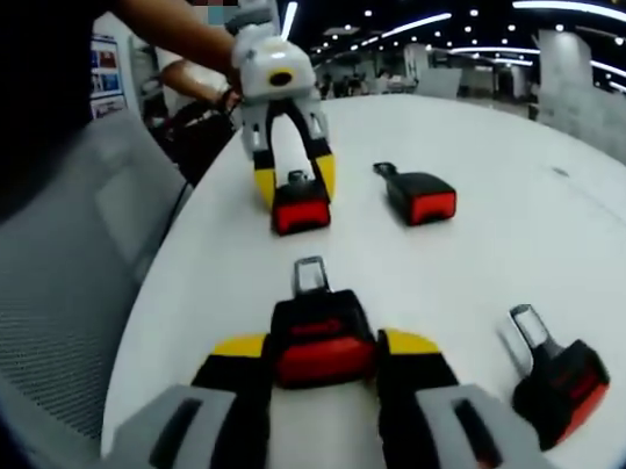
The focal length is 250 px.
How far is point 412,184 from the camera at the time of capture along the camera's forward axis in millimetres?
208

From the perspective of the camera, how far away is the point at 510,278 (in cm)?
13.3

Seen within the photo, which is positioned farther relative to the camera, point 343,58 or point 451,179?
point 343,58

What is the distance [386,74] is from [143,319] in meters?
6.25

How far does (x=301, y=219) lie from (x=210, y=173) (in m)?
0.32

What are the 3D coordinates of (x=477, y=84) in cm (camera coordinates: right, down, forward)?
(369.3, -333.8, 377.0)

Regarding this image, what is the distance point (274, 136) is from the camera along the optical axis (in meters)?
0.62

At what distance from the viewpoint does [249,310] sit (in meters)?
0.16

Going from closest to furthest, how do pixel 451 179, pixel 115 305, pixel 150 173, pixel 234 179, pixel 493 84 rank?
pixel 115 305, pixel 451 179, pixel 150 173, pixel 234 179, pixel 493 84

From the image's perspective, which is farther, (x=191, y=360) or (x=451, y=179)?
(x=451, y=179)

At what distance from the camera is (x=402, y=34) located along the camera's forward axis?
4145 mm

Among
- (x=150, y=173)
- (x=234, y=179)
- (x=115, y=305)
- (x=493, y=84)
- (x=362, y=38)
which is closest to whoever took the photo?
(x=115, y=305)

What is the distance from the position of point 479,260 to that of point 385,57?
6.45m

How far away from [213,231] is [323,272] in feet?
0.48

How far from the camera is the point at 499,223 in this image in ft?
0.60

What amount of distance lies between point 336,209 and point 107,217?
0.25 metres

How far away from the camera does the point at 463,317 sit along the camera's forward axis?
0.399 feet

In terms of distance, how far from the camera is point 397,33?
4.17m

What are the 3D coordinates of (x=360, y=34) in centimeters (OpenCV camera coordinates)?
(116.7, -495.6, 448.2)

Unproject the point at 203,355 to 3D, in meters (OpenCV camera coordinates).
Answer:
(-0.068, 0.076, 0.128)

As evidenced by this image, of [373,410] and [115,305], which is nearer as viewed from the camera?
[373,410]

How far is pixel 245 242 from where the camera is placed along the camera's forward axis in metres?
0.22

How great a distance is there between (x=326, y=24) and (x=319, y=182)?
20.760 ft
